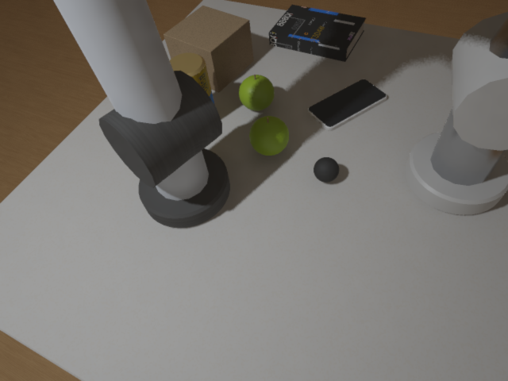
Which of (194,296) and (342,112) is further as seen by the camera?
(342,112)

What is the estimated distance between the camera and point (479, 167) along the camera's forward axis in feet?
1.654

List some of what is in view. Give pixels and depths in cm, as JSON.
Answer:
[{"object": "phone", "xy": [346, 104], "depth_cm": 69.4}, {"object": "box", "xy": [214, 43], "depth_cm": 69.7}]

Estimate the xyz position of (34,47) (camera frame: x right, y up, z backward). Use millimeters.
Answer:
(-1246, 813, -2155)

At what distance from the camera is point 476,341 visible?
0.449 m

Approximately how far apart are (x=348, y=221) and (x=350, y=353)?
0.184 metres

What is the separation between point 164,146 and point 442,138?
1.224 ft

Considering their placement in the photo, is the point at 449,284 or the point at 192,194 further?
the point at 192,194

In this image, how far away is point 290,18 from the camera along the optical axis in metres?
0.838

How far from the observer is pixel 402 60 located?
766 millimetres

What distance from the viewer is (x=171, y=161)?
469 mm

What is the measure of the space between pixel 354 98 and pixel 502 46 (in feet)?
1.037

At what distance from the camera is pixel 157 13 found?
88.75 inches

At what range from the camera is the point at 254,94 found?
671 mm

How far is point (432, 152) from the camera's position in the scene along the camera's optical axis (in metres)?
0.574

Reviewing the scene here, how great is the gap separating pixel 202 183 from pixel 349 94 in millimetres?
337

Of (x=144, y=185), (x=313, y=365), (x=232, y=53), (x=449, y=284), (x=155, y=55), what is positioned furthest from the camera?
(x=232, y=53)

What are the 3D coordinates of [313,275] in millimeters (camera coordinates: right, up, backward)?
(80, -116, -516)
